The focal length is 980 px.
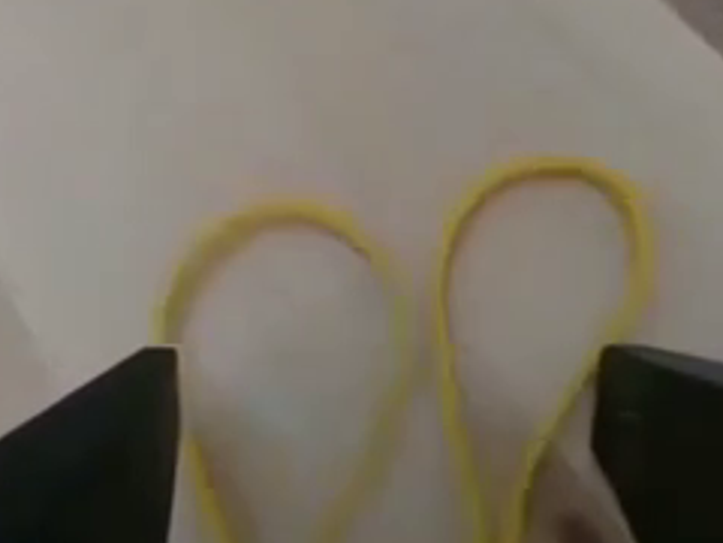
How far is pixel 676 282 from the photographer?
0.096 metres

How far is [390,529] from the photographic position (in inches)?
3.68

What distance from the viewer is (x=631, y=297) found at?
0.096 meters

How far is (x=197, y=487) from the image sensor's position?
9.6cm

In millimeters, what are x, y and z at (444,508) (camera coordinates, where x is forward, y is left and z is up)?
(93, -7, -22)

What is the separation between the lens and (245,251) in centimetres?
10.1

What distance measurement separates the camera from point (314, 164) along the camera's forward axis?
0.336 feet

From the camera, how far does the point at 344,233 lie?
10.0 centimetres

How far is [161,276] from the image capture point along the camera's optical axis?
0.101 m

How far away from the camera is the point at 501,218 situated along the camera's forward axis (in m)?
0.100

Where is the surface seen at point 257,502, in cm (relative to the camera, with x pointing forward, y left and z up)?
(9.5, 1.0, -2.2)

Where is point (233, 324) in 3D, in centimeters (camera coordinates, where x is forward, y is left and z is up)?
(9.9, 1.3, -0.5)
